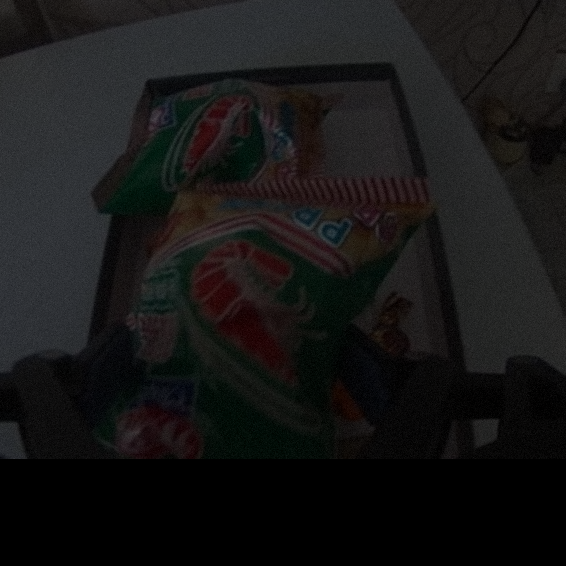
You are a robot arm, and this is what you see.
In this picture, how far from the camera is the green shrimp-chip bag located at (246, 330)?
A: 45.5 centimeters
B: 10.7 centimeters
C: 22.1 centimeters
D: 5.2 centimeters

B

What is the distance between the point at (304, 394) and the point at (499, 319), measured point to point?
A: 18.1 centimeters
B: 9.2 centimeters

A

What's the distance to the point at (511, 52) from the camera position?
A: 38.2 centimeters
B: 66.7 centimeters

B

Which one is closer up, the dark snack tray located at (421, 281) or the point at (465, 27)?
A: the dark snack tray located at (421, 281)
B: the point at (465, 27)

A

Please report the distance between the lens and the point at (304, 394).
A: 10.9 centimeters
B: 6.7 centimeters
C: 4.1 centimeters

A

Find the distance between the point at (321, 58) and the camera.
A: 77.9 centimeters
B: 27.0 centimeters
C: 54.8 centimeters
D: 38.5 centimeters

D

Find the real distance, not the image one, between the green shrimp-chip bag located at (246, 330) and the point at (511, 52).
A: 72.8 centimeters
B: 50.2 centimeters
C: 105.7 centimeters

A

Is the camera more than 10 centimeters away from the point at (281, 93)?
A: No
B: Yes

B

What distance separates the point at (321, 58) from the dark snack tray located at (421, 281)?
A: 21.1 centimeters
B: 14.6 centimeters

A

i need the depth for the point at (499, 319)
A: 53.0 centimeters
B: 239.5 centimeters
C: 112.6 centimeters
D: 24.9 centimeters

D

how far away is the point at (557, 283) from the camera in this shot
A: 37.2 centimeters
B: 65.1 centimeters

B

